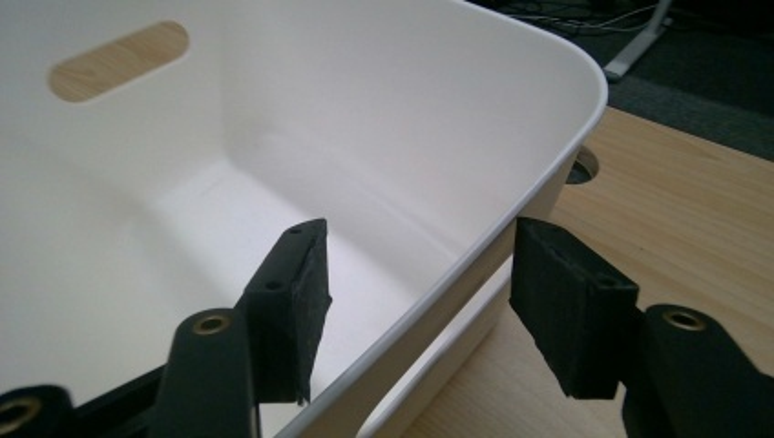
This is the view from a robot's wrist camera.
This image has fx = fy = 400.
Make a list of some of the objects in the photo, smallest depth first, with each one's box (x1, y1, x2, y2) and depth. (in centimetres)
white plastic bin: [0, 0, 606, 436], 24.3 cm
white metal desk leg: [604, 0, 672, 82], 140.9 cm

